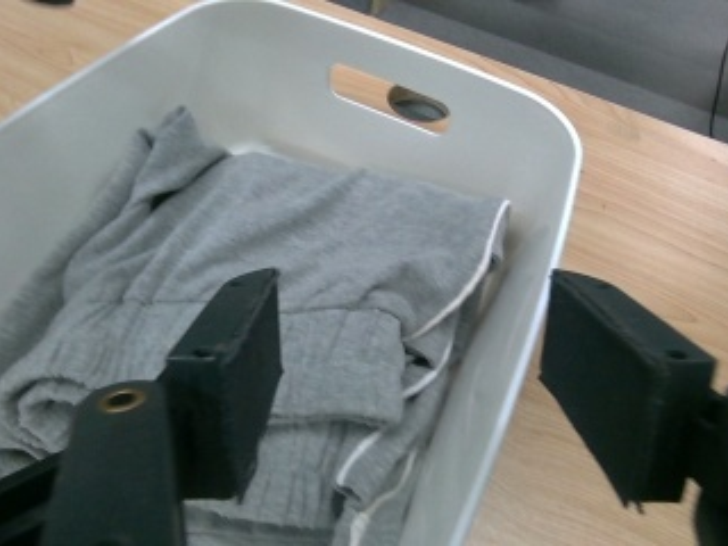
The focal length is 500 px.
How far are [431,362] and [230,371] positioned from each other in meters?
0.147

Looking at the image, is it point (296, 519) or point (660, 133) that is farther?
point (660, 133)

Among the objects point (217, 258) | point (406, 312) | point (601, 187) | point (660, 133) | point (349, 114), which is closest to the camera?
point (406, 312)

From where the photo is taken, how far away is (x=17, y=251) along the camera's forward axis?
0.676 ft

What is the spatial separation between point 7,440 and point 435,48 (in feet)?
1.267

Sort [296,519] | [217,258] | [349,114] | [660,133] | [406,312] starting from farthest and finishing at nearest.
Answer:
[660,133], [349,114], [217,258], [406,312], [296,519]

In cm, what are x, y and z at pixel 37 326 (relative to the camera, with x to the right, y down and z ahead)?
(-14.2, 2.3, 21.5)

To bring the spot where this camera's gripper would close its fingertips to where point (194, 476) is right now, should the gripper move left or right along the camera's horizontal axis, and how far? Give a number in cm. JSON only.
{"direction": "left", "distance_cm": 3.6}

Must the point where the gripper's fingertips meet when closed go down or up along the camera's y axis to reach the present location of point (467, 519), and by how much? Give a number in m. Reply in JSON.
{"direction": "down", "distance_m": 0.055}

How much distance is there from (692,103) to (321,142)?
154.7 centimetres

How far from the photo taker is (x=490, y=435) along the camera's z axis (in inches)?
5.37

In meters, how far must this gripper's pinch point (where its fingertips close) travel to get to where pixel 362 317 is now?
0.082

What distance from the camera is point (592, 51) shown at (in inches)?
60.21

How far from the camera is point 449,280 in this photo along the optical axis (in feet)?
0.683

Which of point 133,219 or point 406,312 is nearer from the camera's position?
point 406,312

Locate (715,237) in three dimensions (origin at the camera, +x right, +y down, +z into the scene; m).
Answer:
(0.228, -0.023, 0.316)

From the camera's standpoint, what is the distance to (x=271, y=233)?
236 millimetres

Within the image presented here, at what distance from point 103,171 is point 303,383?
0.464 feet

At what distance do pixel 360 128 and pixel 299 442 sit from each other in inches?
6.94

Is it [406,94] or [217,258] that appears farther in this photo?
[406,94]

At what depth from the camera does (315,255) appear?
9.32 inches

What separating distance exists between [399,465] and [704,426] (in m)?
0.128

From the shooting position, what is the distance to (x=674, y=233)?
1.031 feet

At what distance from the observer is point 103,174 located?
231 mm

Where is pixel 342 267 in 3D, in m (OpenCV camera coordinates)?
(-0.010, -0.003, 0.221)

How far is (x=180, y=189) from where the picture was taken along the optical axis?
25.0 cm

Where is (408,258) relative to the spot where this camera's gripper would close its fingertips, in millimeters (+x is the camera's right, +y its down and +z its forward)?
(9, -13, 102)
